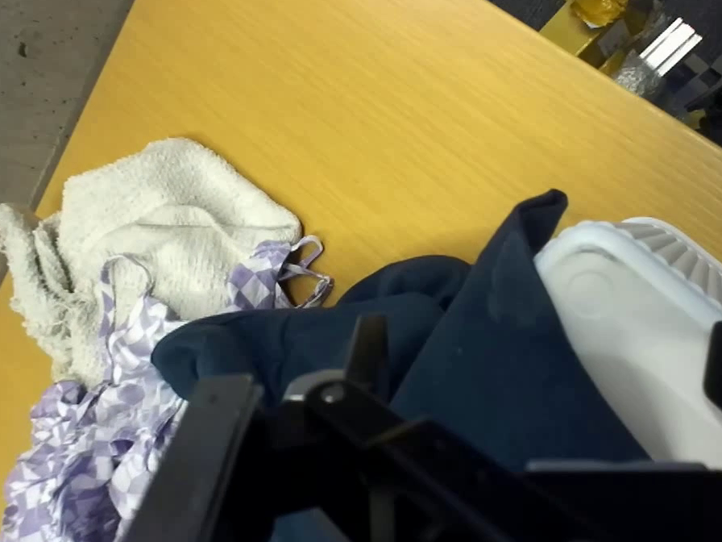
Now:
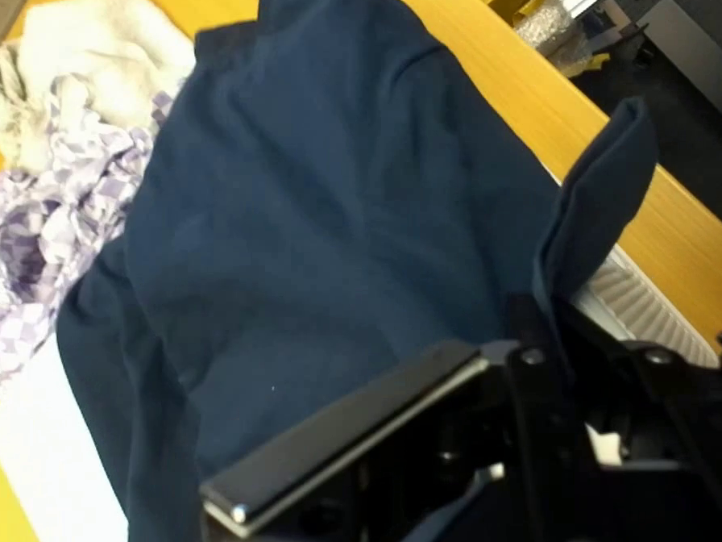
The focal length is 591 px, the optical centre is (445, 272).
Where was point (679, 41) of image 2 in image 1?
out of view
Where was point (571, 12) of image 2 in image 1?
[657, 71]
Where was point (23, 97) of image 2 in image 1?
[69, 288]
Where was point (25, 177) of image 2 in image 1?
[82, 394]
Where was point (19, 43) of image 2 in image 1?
[58, 221]
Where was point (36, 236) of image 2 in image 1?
[106, 484]
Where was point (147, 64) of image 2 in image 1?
[214, 228]
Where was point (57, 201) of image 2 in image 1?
[129, 439]
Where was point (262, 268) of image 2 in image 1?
out of view
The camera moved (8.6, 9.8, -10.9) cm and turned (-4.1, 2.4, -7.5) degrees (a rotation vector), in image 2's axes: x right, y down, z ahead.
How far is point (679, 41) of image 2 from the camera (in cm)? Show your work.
Match in image 1: out of view, so can't triangulate
Estimated depth ≈ 100.5 cm
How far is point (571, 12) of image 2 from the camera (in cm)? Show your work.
Match in image 1: (657, 71)
Lens distortion: small
With the camera's turn undone = (657, 71) rotated by (4.1, -2.4, 7.5) degrees = (662, 55)
Shift in x = 662 − 571 = 91 px
Pixels from centre = 662 − 445 = 217 px
Depth = (focal length × move right − pixels from centre × move ahead) / shift = (591 × 8.6 − 217 × (-10.9)) / 91 = (5082.6 − (-2365.3)) / 91 = 7447.9 / 91 = 81.8 cm
